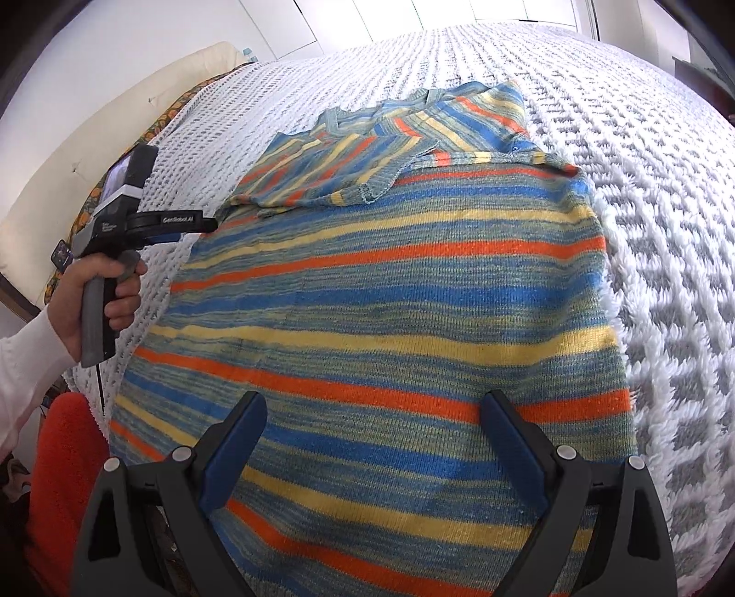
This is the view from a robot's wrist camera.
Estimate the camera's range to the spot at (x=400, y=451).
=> Looks like 112 mm.
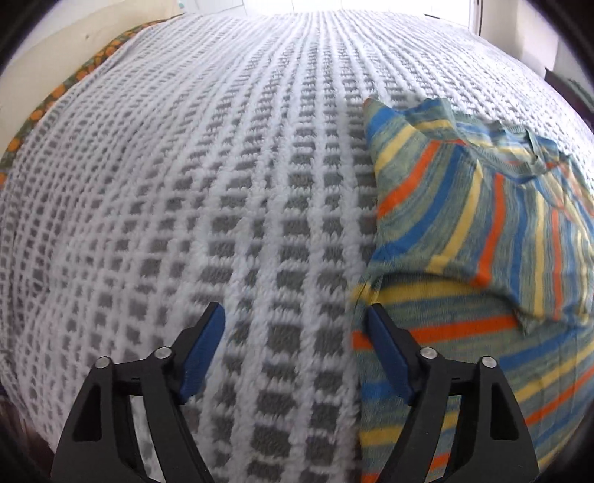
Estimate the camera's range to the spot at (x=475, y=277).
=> Looks like 92 mm.
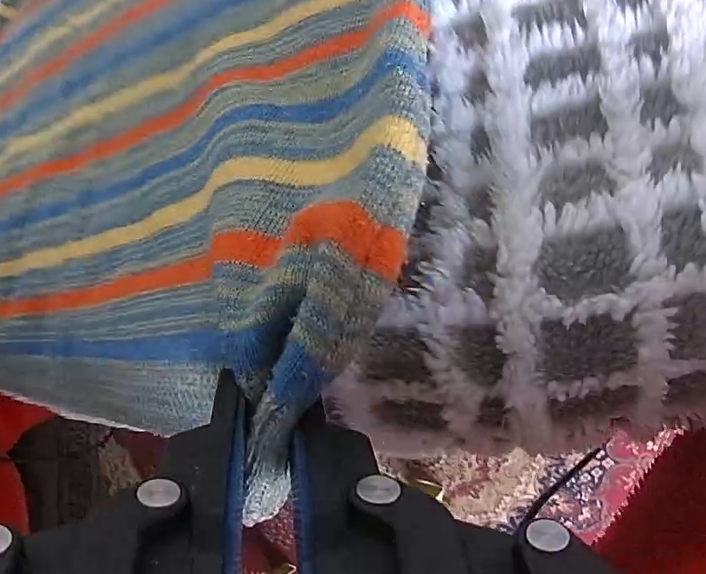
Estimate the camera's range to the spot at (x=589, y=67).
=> Looks like 124 mm.
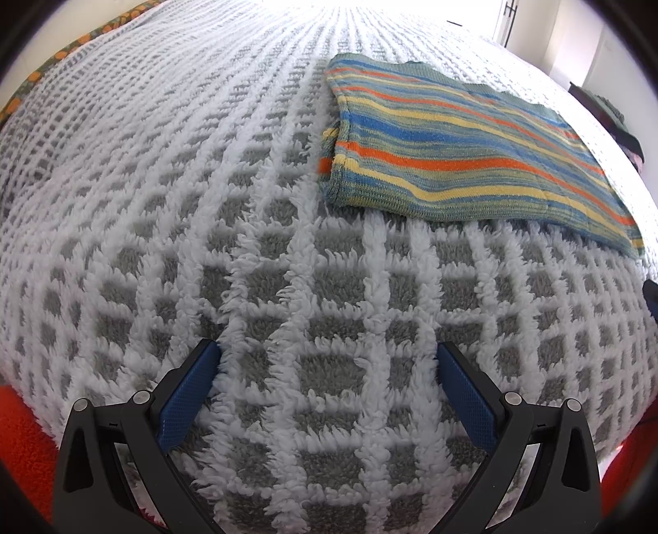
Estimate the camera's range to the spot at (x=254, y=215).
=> Looks like 147 mm.
